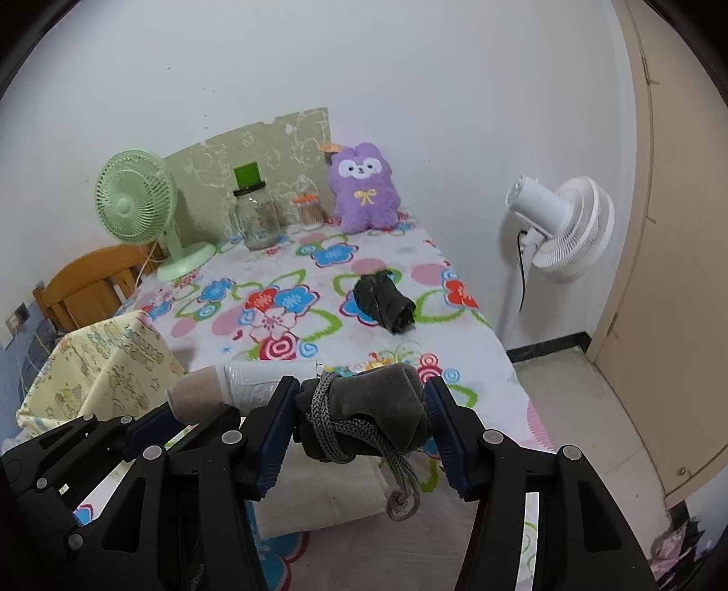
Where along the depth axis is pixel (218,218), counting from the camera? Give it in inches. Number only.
25.8
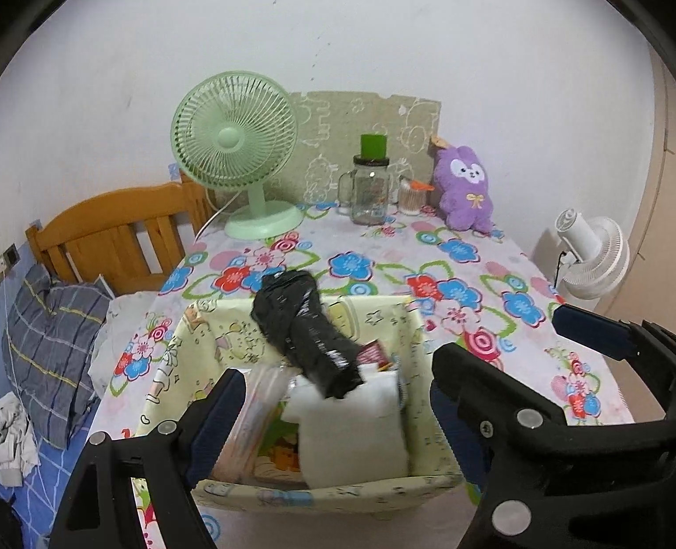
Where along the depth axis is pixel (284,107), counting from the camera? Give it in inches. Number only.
14.5
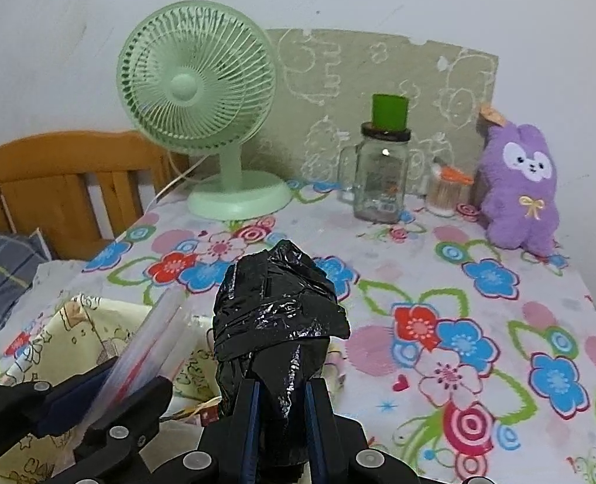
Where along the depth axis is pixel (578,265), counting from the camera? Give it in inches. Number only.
24.0
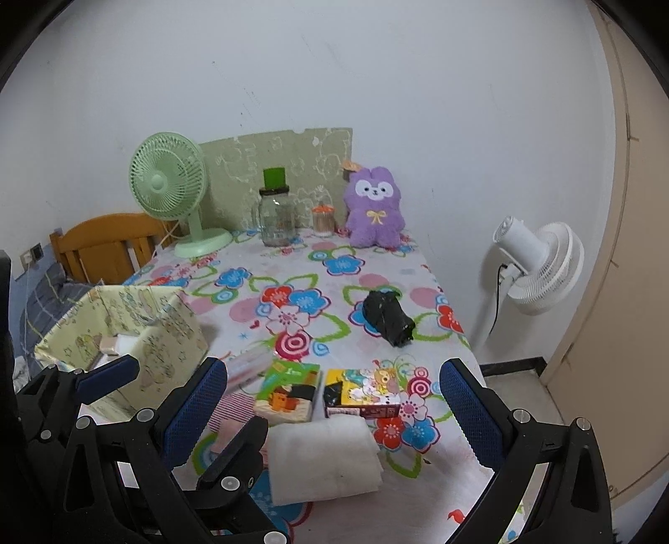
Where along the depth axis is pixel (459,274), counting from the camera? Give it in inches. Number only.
30.7
